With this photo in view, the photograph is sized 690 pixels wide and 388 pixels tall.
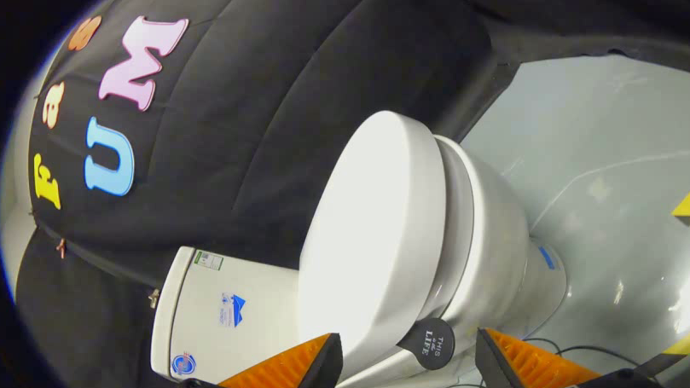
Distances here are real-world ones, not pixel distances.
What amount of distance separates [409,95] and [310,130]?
33.3cm

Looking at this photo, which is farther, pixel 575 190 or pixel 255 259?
pixel 255 259

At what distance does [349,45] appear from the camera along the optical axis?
0.704 metres

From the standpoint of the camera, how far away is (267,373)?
0.095m

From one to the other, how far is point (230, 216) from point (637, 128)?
4.081ft

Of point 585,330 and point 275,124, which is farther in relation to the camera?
point 275,124

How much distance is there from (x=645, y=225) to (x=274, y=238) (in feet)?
3.739

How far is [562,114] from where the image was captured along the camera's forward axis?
0.518 metres

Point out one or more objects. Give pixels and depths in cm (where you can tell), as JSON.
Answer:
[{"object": "white toilet", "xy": [487, 278]}, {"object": "grey floor", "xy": [624, 158], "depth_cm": 34.3}, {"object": "seat", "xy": [458, 211]}]

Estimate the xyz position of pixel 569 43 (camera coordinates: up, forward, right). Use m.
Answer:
(0.562, 0.513, 0.615)

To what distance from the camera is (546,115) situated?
563 millimetres

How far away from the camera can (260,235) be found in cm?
104.7

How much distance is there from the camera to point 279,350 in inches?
16.74

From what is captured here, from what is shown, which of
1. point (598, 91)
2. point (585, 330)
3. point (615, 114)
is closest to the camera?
point (585, 330)

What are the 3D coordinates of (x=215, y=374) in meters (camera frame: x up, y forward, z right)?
(-0.328, 0.337, -0.247)

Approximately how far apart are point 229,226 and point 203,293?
550mm

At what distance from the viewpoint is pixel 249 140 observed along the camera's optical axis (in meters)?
0.830

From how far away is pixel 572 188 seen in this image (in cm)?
43.4
